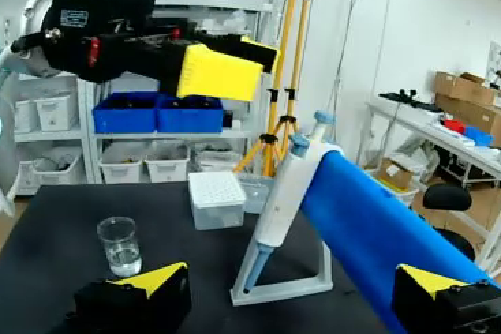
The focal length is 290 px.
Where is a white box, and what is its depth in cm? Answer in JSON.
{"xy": [216, 192], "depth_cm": 56.6}
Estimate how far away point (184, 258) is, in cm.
46.7
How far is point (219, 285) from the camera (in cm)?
42.6
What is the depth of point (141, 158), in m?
1.904
